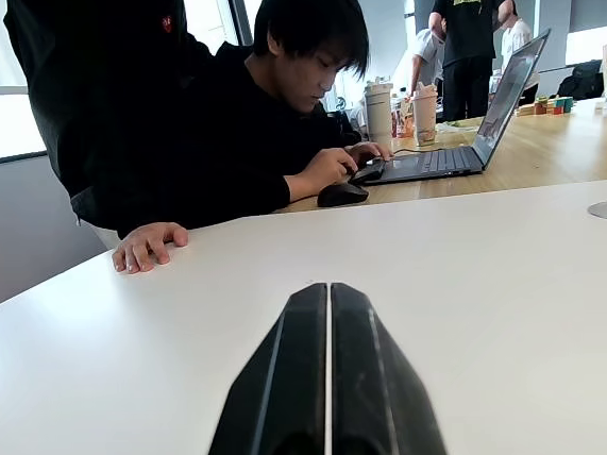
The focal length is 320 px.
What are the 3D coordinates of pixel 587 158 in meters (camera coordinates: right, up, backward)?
(0.489, 0.118, -0.545)

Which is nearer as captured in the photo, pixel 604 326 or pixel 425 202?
pixel 604 326

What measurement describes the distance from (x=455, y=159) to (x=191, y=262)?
0.595m

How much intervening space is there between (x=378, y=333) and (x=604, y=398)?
0.547ft

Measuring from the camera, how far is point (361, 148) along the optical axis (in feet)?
2.835

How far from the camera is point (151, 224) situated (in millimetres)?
542

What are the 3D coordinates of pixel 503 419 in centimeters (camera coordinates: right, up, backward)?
(9.9, -9.5, -14.7)

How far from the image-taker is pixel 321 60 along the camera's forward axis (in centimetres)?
65.9

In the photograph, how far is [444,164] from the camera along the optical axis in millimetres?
693

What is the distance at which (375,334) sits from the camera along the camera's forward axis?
0.065m

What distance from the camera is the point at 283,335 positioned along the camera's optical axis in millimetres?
68

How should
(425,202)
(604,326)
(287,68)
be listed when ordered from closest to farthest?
(604,326) < (425,202) < (287,68)

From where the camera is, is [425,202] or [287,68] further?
[287,68]

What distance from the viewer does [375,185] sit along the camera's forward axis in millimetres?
692

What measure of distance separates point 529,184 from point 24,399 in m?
0.636

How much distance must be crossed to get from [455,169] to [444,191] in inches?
4.50

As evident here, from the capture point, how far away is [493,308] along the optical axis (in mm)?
223
